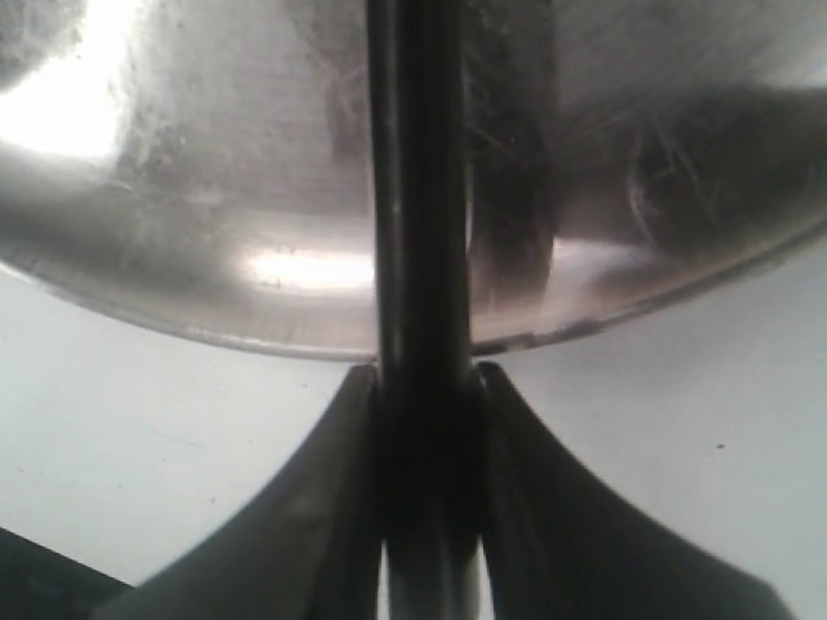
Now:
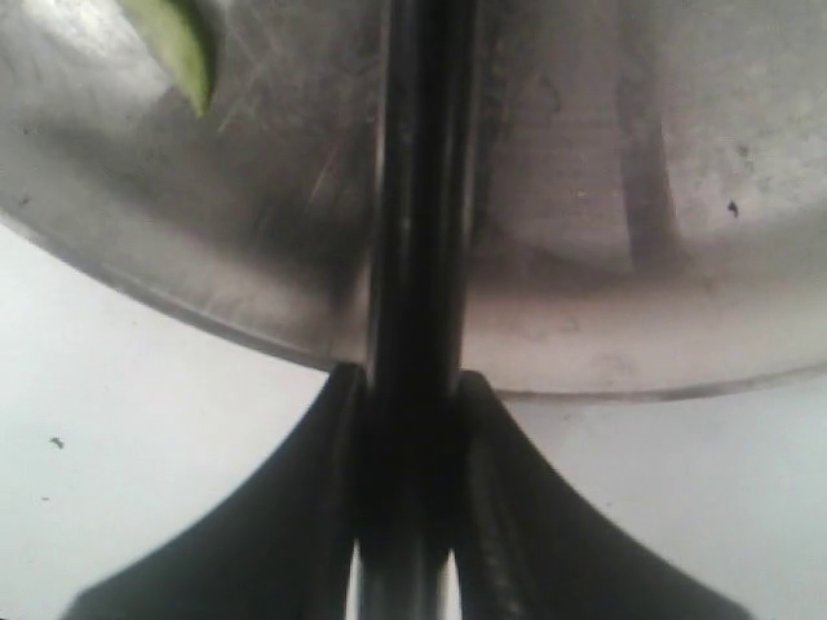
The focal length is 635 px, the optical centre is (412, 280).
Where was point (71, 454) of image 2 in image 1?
out of view
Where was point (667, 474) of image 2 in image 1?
hidden
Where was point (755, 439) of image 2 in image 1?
hidden
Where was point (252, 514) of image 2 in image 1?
on the gripper
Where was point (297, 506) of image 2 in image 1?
on the gripper
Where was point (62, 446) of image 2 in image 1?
out of view
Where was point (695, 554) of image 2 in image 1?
hidden
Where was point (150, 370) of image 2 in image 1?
out of view
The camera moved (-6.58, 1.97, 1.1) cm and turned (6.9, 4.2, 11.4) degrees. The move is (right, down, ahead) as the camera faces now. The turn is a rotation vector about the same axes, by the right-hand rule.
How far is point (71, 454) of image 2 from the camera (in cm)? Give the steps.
Same point in image 1: out of view, so can't triangulate
Depth ≈ 14.8 cm
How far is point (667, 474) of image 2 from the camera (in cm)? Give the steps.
Same point in image 1: hidden, so can't triangulate
Depth ≈ 14.2 cm
